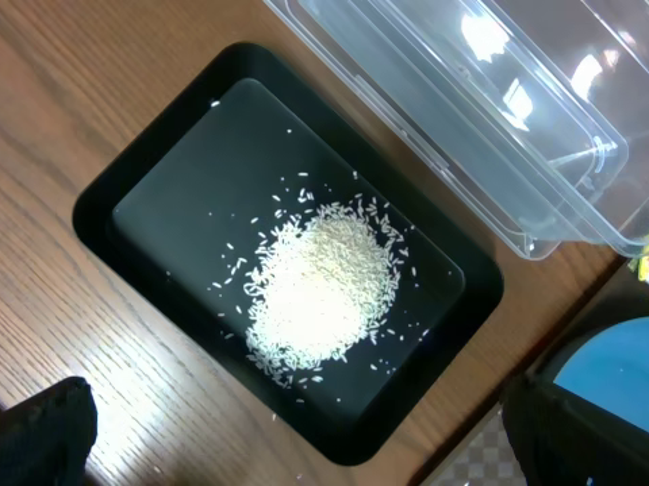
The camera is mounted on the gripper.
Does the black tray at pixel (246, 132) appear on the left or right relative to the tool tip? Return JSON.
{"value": "left"}
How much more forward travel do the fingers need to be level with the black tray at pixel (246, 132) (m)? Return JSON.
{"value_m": 0.281}
